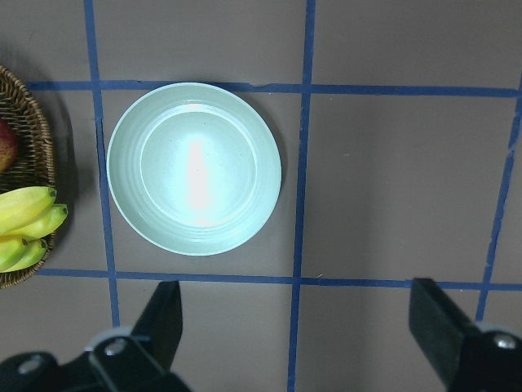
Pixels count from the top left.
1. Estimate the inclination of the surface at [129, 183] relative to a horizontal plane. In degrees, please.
29
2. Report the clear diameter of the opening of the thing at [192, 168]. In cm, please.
18
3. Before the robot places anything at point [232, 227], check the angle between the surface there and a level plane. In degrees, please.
24
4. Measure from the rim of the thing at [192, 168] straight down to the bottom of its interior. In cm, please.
2
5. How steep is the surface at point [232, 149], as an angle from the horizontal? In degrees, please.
2
